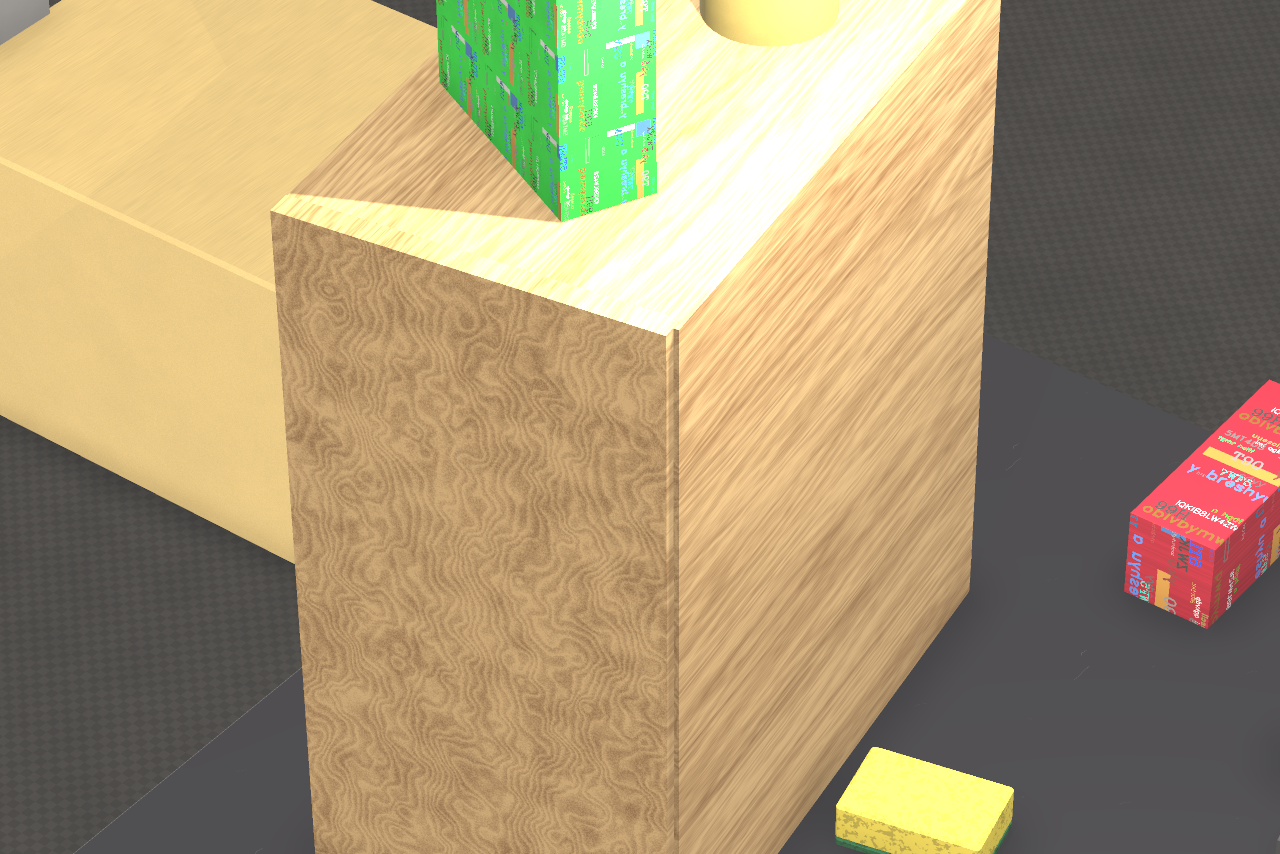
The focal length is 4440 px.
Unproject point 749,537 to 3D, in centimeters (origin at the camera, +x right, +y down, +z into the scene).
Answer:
(6.7, 6.8, 273.3)

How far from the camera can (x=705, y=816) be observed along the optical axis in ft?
9.218

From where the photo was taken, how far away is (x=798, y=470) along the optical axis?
2.776 metres

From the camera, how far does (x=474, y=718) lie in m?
2.793

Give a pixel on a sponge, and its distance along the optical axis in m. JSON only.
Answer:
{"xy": [921, 809], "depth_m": 2.939}

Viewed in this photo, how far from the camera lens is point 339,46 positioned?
166.96 inches

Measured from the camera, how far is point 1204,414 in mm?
4309

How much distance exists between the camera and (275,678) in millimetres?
4015

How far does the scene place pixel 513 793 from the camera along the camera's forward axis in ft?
9.239

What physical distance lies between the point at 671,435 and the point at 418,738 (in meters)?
0.357

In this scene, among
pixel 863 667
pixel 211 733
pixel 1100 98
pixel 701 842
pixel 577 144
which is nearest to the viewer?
pixel 577 144

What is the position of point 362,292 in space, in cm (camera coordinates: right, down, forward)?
(-16.4, -7.9, 262.5)

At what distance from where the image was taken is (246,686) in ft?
13.144

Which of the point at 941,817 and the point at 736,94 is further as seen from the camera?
the point at 941,817

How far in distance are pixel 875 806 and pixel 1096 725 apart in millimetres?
200

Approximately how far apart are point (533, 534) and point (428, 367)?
4.85 inches

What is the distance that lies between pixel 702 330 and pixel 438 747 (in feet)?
1.327

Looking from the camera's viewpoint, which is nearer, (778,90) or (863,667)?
(778,90)
